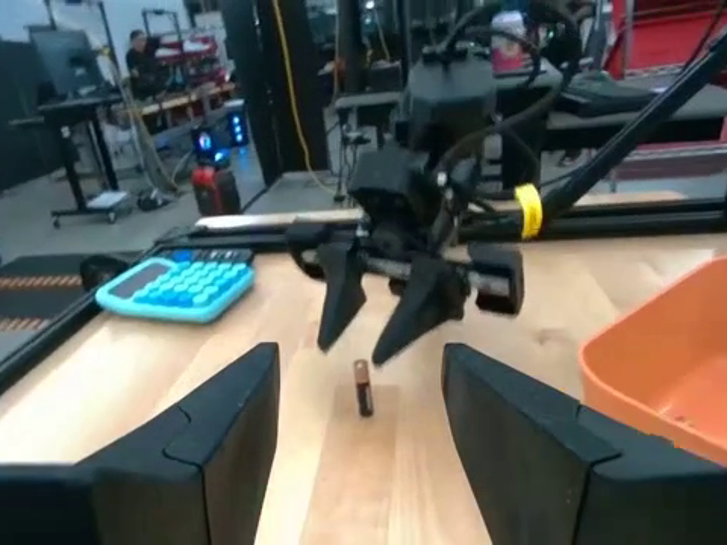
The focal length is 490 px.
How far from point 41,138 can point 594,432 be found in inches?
209.51

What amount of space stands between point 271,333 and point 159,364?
0.106 metres

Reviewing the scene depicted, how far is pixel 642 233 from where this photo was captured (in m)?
0.601

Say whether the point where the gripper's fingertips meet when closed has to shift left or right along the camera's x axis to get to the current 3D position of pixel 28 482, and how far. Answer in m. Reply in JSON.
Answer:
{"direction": "left", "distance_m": 0.025}

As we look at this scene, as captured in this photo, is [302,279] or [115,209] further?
[115,209]

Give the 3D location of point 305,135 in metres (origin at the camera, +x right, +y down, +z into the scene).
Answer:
(-0.508, -1.175, 4.199)

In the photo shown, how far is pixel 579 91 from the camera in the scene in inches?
43.21

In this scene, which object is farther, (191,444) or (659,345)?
(659,345)

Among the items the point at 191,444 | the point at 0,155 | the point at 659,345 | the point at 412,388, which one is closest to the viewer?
the point at 191,444

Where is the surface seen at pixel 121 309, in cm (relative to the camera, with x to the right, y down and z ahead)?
(-26.2, 4.0, 51.1)

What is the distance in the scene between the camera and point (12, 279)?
301.9cm

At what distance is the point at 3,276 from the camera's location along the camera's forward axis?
306.2 centimetres

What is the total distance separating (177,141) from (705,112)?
508.0 cm

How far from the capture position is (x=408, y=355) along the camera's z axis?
1.371 ft

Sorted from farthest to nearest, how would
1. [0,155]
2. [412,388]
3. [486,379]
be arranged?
[0,155] → [412,388] → [486,379]

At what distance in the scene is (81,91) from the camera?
3931mm

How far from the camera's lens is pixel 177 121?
5.169 m

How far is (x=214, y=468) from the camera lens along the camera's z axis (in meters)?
0.057

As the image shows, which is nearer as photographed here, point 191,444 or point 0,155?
point 191,444

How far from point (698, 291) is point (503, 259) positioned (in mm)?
138

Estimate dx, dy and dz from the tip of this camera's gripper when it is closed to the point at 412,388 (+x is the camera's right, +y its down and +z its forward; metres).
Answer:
(0.035, 0.068, 0.268)

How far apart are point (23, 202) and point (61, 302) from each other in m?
2.994

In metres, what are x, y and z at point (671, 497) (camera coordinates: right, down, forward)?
(0.030, 0.022, 0.049)

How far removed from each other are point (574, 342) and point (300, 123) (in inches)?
158.70

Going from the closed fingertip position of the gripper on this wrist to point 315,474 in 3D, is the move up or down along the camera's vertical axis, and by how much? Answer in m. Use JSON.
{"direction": "down", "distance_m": 0.107}

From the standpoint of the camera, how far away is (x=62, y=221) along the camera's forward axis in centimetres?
412.2

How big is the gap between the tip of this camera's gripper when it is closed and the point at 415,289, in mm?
226
